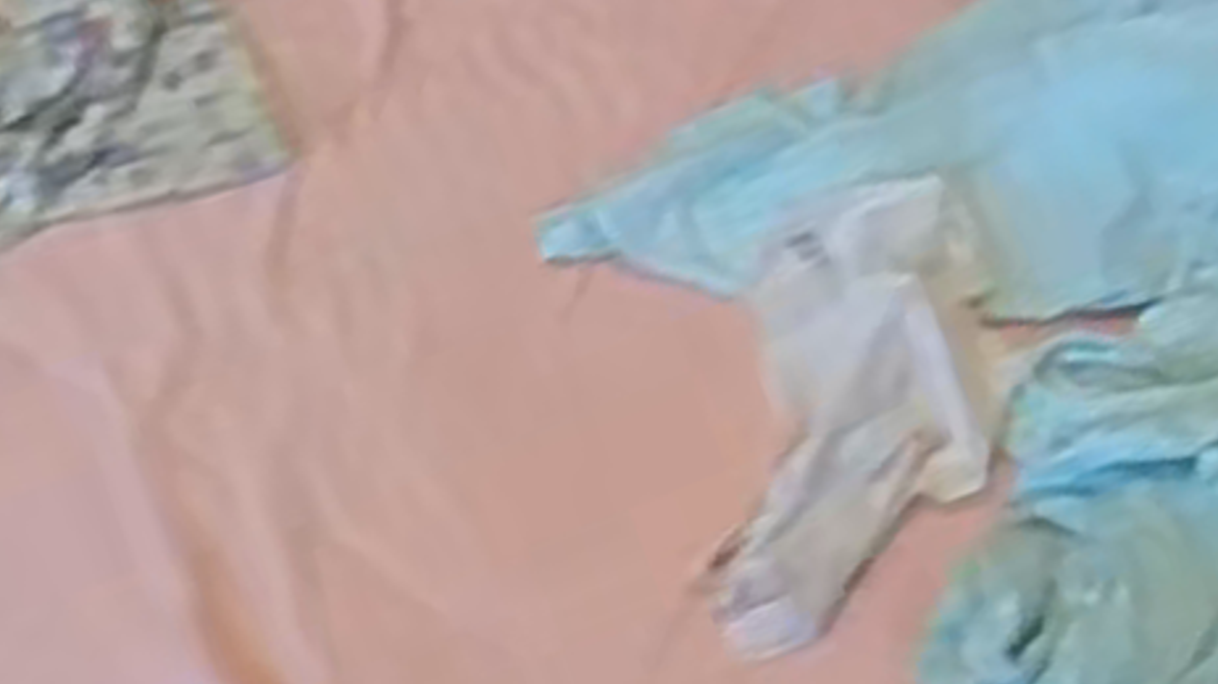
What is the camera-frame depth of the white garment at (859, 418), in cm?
108.2
